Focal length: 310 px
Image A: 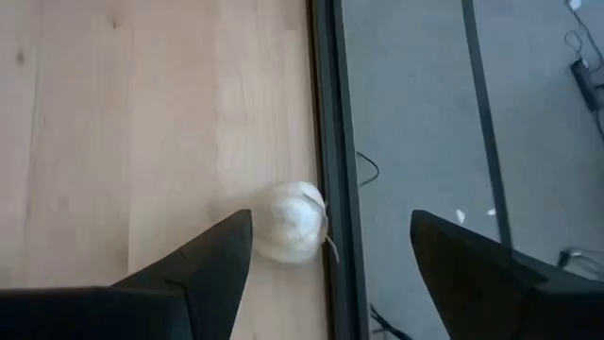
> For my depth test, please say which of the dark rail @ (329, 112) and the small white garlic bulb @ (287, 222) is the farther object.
the dark rail
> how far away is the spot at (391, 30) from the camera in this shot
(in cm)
136 cm
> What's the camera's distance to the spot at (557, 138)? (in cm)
155 cm
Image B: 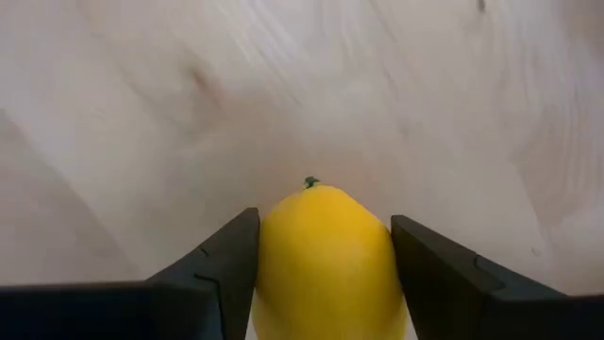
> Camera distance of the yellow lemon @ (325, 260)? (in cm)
9 cm
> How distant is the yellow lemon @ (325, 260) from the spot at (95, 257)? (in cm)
12 cm
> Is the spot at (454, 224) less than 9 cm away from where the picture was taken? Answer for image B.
no
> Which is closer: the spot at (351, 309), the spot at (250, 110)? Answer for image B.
the spot at (351, 309)
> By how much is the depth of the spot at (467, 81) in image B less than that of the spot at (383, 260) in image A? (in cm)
98 cm
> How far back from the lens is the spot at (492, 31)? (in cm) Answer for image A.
156 cm
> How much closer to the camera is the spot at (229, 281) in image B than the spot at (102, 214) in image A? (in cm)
10 cm
